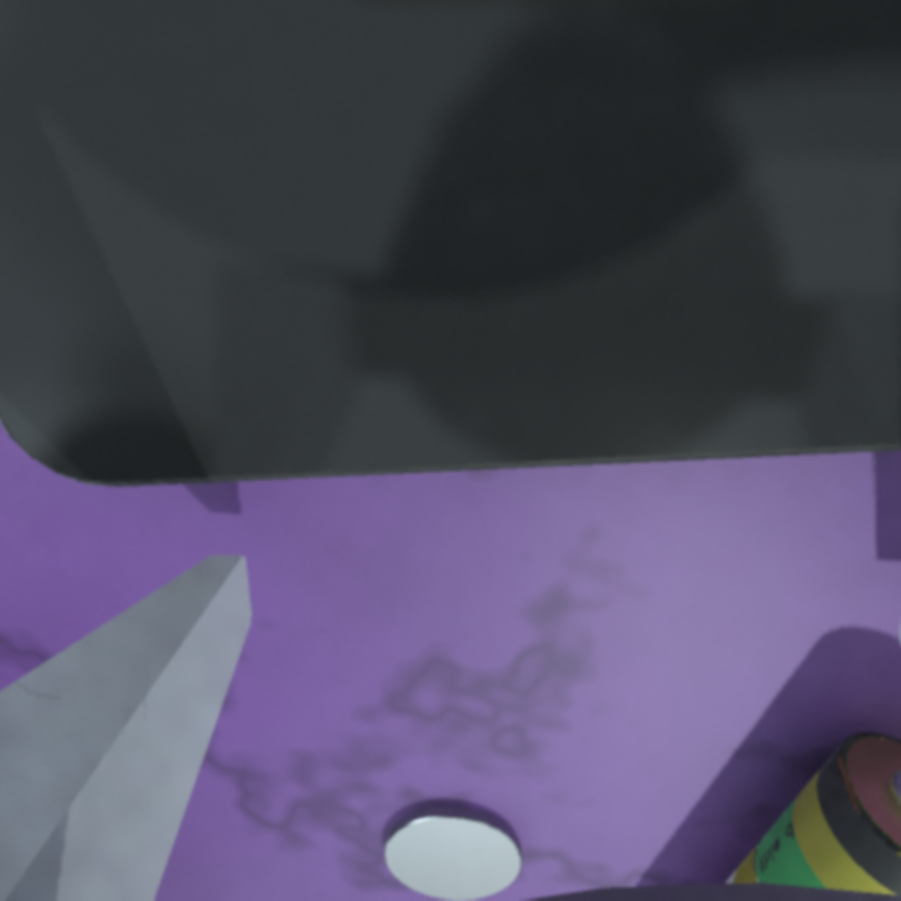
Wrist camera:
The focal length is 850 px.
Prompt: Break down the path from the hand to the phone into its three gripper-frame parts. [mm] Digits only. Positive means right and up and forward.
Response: -10, 48, -6

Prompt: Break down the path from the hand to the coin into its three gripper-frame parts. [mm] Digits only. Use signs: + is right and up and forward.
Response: -16, -58, 12

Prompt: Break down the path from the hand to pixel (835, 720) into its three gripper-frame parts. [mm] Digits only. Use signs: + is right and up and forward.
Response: 38, -27, 9

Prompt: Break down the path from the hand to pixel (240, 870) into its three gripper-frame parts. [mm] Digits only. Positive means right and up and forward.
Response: -53, -69, 17

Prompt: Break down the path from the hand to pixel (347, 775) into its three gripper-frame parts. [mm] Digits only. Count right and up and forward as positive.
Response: -32, -43, 13

